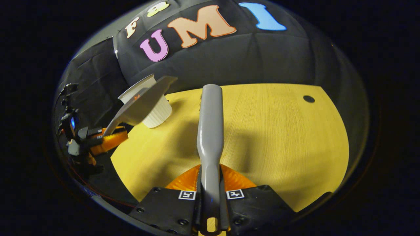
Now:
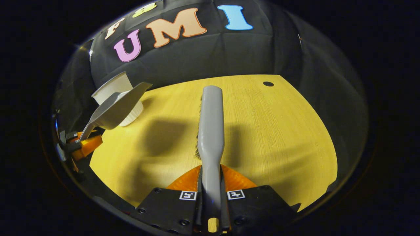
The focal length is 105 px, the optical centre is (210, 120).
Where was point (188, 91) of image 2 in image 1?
hidden
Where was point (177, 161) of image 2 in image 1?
hidden
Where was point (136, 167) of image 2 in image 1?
[161, 167]
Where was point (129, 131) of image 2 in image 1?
[159, 132]
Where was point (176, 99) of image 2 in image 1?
hidden
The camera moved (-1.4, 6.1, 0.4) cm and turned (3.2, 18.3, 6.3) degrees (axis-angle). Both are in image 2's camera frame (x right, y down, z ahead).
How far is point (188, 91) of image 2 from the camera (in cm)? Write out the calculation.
Same point in image 1: hidden, so can't triangulate
Depth by eye ≈ 45.0 cm
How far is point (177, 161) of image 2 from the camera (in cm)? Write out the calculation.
Same point in image 1: hidden, so can't triangulate
Depth by eye ≈ 21.6 cm
